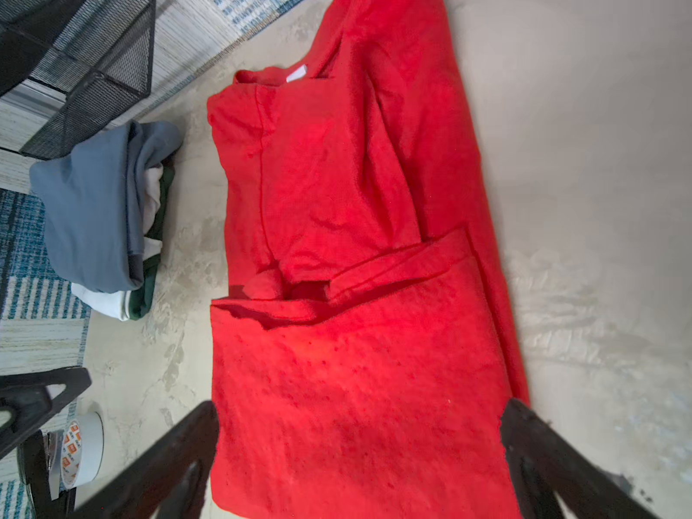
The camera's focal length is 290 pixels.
**Point to the small white label. Not visible? Then just say "N/A".**
x=296, y=74

